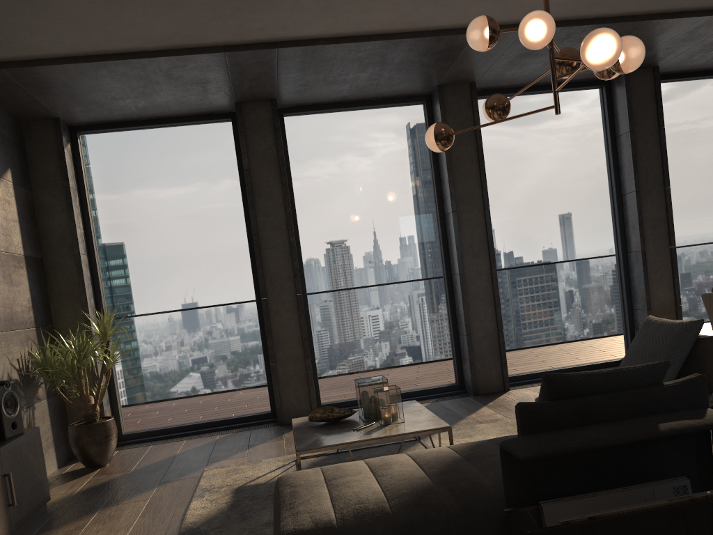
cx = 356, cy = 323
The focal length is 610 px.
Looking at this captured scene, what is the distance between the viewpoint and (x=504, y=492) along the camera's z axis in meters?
2.31

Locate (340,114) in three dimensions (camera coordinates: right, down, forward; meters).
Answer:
(-0.16, -2.05, 6.03)

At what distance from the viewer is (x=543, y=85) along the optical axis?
625cm

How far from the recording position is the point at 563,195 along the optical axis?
20.9 feet

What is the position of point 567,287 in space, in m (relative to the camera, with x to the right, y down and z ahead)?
(2.20, -0.38, 6.43)

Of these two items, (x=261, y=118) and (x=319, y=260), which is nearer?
(x=261, y=118)

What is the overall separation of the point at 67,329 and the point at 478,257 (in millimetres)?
3881

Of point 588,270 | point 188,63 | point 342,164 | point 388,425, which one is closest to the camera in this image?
point 388,425

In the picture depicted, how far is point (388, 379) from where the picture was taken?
6.22 meters

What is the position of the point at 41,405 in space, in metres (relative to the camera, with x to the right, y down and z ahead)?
(-2.57, 0.67, 5.01)

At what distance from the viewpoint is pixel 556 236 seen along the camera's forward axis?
639cm

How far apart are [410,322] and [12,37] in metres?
4.01

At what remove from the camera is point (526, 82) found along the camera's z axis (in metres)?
6.12

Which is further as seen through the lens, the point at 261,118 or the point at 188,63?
the point at 261,118

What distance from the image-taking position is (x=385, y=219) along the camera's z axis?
20.1 ft

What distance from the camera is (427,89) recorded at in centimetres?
594

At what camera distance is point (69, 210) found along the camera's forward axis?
17.9ft

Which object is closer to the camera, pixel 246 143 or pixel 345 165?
pixel 246 143

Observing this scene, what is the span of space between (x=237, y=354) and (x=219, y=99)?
2.35m

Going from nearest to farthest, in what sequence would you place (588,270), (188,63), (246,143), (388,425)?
(388,425) < (188,63) < (246,143) < (588,270)

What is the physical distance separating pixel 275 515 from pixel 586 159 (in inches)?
210

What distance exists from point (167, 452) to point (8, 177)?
259 cm

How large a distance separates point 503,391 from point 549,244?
1614 mm
